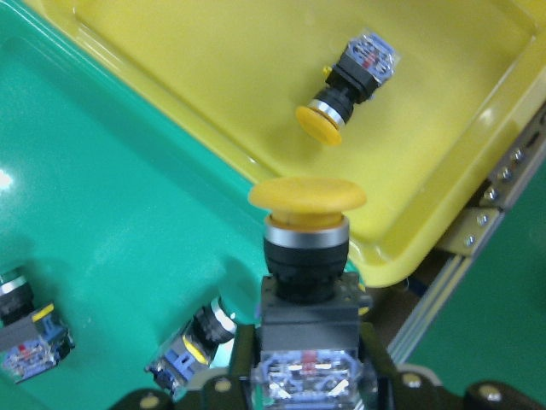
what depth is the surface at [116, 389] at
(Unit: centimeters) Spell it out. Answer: Thirty centimetres.
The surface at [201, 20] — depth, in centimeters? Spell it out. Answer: Twenty-nine centimetres.
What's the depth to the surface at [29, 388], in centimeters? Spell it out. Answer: Thirty centimetres.
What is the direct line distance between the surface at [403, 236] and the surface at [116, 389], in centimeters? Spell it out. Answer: Twenty-four centimetres.
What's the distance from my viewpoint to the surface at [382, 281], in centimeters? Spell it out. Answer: Twenty-seven centimetres.
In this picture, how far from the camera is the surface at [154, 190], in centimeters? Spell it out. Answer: Twenty-nine centimetres.
